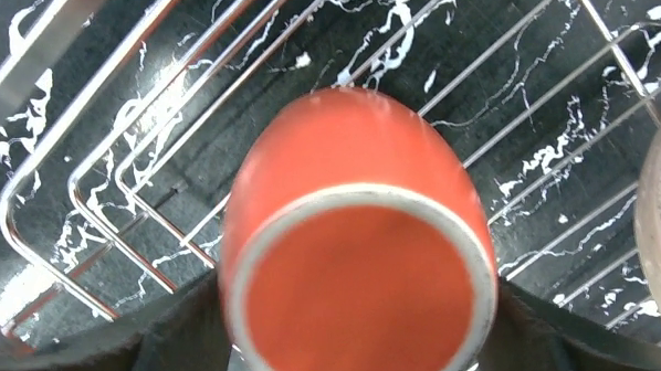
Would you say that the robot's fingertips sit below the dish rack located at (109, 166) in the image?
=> yes
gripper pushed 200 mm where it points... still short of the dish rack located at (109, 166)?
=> no
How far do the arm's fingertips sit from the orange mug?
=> 55 mm
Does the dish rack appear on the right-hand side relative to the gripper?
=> no
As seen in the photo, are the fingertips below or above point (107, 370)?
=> above
